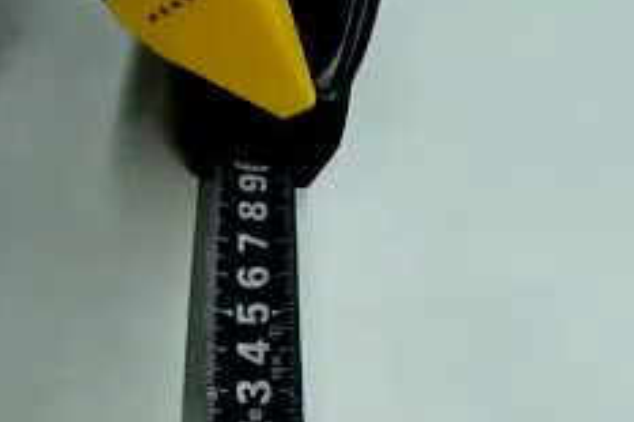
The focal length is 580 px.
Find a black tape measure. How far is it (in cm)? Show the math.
Location: (254, 390)
Edge pixels: (199, 345), (297, 345)
Size in the image = 297 - 199 = 98 px
True size ~ 2.3 cm
Depth = focal length * true size / size in the image = 580 * 2.3 / 98 = 13.6 cm
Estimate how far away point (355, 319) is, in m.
0.155
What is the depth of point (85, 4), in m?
0.203
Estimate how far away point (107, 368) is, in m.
0.137
